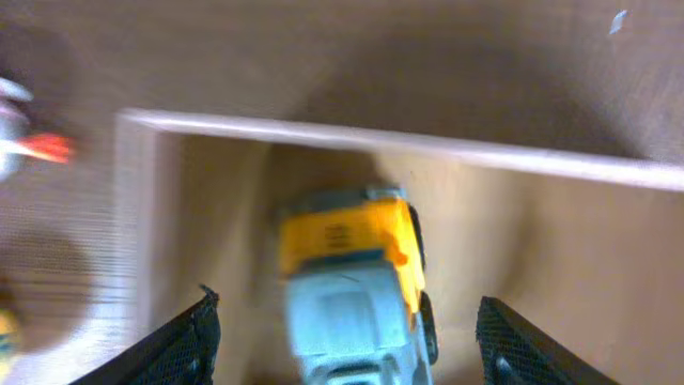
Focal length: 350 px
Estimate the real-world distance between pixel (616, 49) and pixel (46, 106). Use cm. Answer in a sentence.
Pixel (46, 106) lies at a distance from pixel (616, 49) of about 29.2 centimeters.
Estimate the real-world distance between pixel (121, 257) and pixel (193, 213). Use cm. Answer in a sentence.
Pixel (193, 213) lies at a distance from pixel (121, 257) of about 5.4 centimeters.
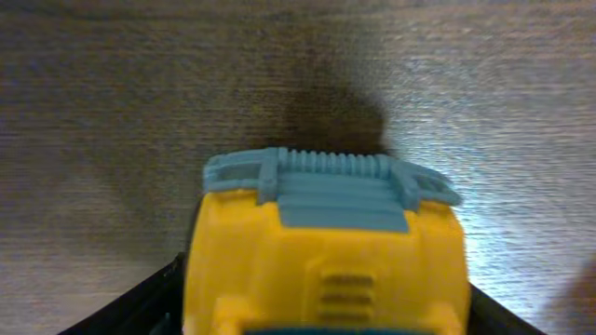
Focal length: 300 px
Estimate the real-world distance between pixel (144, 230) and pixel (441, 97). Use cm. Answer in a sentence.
Pixel (441, 97) lies at a distance from pixel (144, 230) of about 9.7 centimeters.
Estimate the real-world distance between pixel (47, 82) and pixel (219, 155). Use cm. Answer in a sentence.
Pixel (219, 155) lies at a distance from pixel (47, 82) of about 4.8 centimeters.
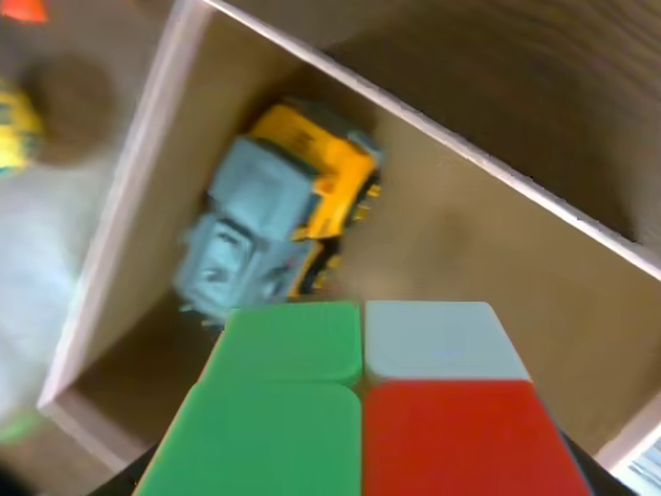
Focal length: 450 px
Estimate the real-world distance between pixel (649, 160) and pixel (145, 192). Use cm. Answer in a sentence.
Pixel (145, 192) lies at a distance from pixel (649, 160) of about 21.3 centimeters.
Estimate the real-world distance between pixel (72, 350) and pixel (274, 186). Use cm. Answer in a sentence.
Pixel (274, 186) lies at a distance from pixel (72, 350) of about 12.3 centimeters.
